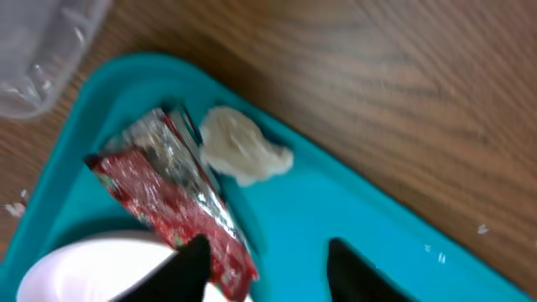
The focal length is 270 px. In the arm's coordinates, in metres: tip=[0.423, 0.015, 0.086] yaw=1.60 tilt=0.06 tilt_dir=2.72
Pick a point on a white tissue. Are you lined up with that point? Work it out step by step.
White tissue: pixel (237, 151)
Spot straight below the gripper: (265, 168)
Gap right in the image ≈ -0.015 m
Gap up in the image ≈ 0.011 m
Image right, in the arm's axes = (cos(yaw), sin(yaw)) = (cos(1.60), sin(1.60)) = (-0.029, 1.000)
Image up, in the arm's axes = (-sin(yaw), cos(yaw)) = (-1.000, -0.029)
Move = gap right × image right + gap up × image up = -0.015 × (-0.029, 1.000) + 0.011 × (-1.000, -0.029) = (-0.011, -0.015) m
Goal = tip + move = (0.423, 0.015) + (-0.011, -0.015) = (0.412, 0.000) m
Distance to move = √((-0.011)² + (-0.015)²) = 0.019 m
Lined up (within 0.02 m)? 0.019 < 0.02, so yes
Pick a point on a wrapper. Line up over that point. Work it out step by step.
Wrapper: pixel (152, 174)
Spot straight below the gripper: (265, 168)
Gap right in the image ≈ -0.063 m
Gap up in the image ≈ -0.003 m
Image right, in the arm's axes = (cos(yaw), sin(yaw)) = (cos(1.60), sin(1.60)) = (-0.029, 1.000)
Image up, in the arm's axes = (-sin(yaw), cos(yaw)) = (-1.000, -0.029)
Move = gap right × image right + gap up × image up = -0.063 × (-0.029, 1.000) + (-0.003) × (-1.000, -0.029) = (0.005, -0.063) m
Goal = tip + move = (0.423, 0.015) + (0.005, -0.063) = (0.428, -0.048) m
Distance to move = √(0.005² + (-0.063)²) = 0.063 m
Lined up before moving (within 0.02 m)? 0.063 ≥ 0.02, so no
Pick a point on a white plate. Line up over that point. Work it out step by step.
White plate: pixel (94, 268)
Spot straight below the gripper: (265, 168)
Gap right in the image ≈ -0.131 m
Gap up in the image ≈ -0.096 m
Image right, in the arm's axes = (cos(yaw), sin(yaw)) = (cos(1.60), sin(1.60)) = (-0.029, 1.000)
Image up, in the arm's axes = (-sin(yaw), cos(yaw)) = (-1.000, -0.029)
Move = gap right × image right + gap up × image up = -0.131 × (-0.029, 1.000) + (-0.096) × (-1.000, -0.029) = (0.100, -0.128) m
Goal = tip + move = (0.423, 0.015) + (0.100, -0.128) = (0.523, -0.113) m
Distance to move = √(0.100² + (-0.128)²) = 0.162 m
Lined up before moving (within 0.02 m)? 0.162 ≥ 0.02, so no
